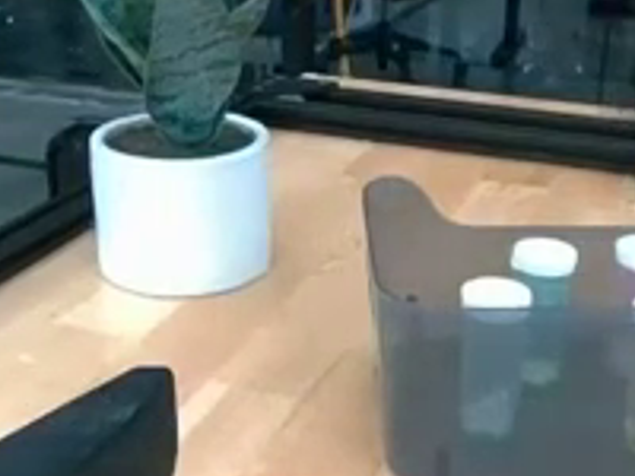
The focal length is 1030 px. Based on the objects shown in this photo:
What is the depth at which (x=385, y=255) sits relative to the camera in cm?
46.7

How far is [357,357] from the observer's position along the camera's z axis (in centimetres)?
48.7

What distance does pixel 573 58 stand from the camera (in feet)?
8.902

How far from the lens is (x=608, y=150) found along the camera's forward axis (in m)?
0.751

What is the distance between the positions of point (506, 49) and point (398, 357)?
8.609 ft

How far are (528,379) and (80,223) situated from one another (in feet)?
1.179

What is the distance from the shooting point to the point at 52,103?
3.567 meters

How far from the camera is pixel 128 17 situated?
1.682ft

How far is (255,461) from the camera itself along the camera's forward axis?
0.409 meters

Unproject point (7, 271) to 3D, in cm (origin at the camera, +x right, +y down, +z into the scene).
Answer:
(-17.0, 1.9, 57.9)

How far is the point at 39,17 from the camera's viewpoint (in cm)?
356.6

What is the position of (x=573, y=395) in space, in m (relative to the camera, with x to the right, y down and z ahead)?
(0.093, 0.057, 0.370)

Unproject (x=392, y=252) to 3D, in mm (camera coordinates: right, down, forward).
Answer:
(35, 7, 473)

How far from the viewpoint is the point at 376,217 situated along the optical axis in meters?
0.451

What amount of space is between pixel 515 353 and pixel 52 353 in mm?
237
